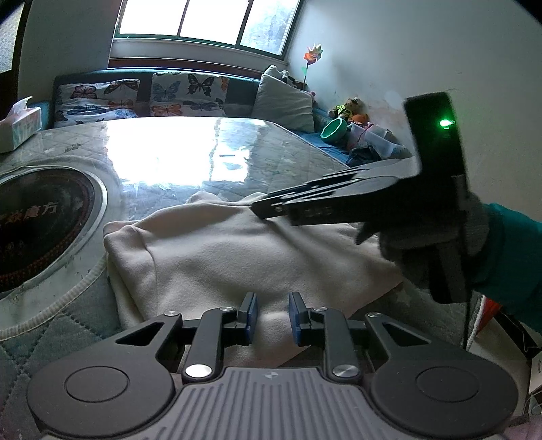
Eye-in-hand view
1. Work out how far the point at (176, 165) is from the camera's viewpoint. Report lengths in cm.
Maybe 33.4 cm.
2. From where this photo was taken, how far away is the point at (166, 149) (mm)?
370 mm from the camera.
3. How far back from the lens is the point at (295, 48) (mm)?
Maybe 2441 mm.
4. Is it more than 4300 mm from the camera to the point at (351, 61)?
No.
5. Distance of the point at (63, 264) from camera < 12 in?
Yes.
